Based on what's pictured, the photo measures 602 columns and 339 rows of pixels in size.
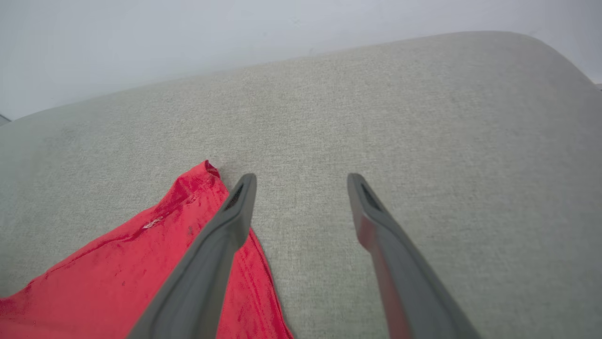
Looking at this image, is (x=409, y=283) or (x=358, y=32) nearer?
(x=409, y=283)

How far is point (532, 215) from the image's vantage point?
6.34 inches

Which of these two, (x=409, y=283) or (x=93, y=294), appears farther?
(x=93, y=294)

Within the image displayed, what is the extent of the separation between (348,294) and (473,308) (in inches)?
3.09

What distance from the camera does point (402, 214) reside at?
176 mm

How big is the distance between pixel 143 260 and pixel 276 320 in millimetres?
126

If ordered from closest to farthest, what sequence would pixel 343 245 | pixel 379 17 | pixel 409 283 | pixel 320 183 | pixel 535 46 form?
pixel 409 283 → pixel 343 245 → pixel 320 183 → pixel 535 46 → pixel 379 17

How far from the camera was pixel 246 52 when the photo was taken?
511 millimetres

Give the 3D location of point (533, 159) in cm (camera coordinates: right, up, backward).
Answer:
(19.6, 0.7, -18.4)

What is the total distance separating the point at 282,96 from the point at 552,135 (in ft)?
0.887

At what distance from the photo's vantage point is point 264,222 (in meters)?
0.191

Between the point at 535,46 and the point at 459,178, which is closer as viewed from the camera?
the point at 459,178

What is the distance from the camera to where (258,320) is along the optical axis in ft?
0.505

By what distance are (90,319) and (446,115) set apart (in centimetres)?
36.0

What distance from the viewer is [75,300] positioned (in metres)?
0.184

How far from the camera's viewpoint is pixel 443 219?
0.169 m

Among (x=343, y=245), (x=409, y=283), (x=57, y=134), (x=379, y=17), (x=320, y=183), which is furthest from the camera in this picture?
(x=379, y=17)

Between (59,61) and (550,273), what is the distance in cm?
92.9

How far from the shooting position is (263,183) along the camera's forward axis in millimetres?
213

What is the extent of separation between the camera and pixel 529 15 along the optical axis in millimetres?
420

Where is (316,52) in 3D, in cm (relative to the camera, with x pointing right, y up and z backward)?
(3.7, 25.4, -50.6)

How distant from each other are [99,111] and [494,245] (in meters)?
0.542

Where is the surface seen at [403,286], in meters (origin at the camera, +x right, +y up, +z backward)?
(0.027, -0.032, -0.060)
